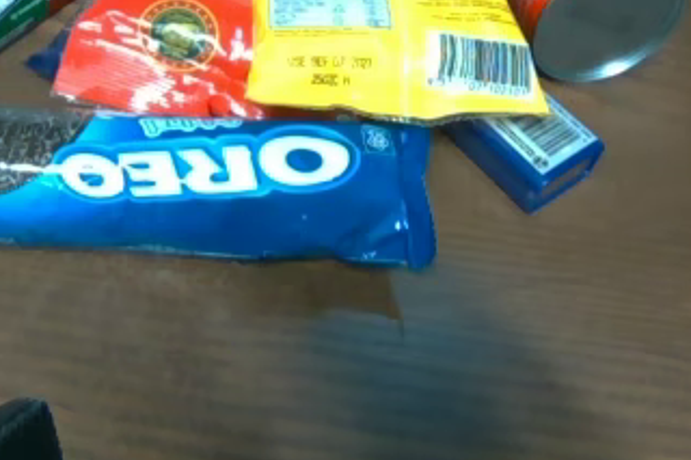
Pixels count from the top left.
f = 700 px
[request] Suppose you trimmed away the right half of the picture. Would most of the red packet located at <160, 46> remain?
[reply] yes
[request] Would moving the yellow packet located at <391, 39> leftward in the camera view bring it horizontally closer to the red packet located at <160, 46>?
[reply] yes
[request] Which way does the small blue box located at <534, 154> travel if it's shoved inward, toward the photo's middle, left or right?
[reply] left
